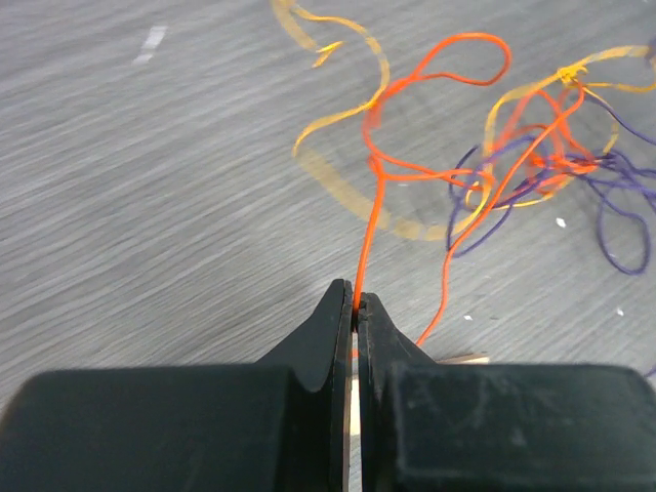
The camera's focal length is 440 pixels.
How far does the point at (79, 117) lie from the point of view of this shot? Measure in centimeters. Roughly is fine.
22cm

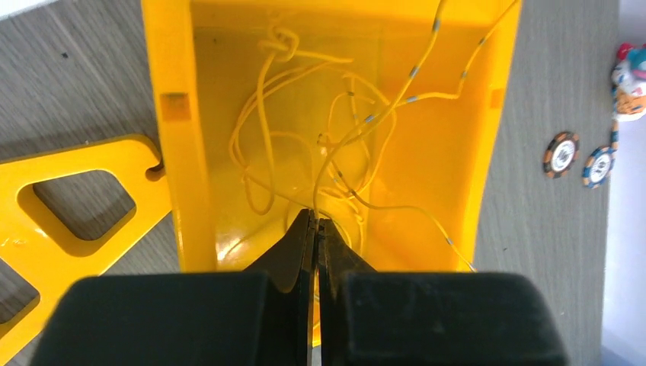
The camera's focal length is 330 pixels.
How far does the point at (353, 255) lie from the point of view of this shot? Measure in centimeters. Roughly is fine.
10cm

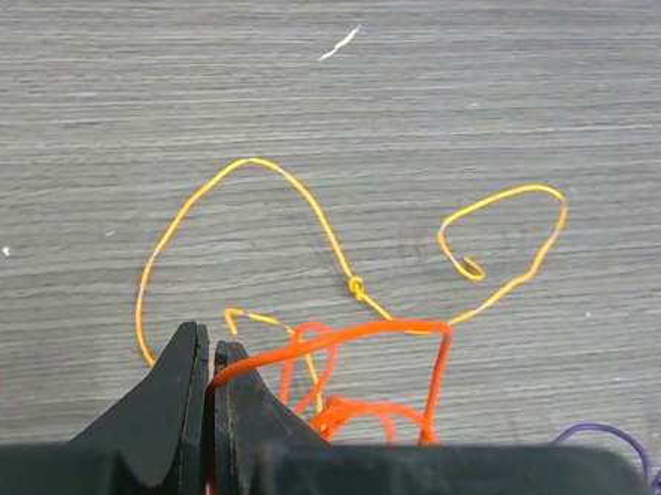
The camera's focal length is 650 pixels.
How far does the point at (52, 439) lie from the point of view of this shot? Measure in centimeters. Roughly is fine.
20cm

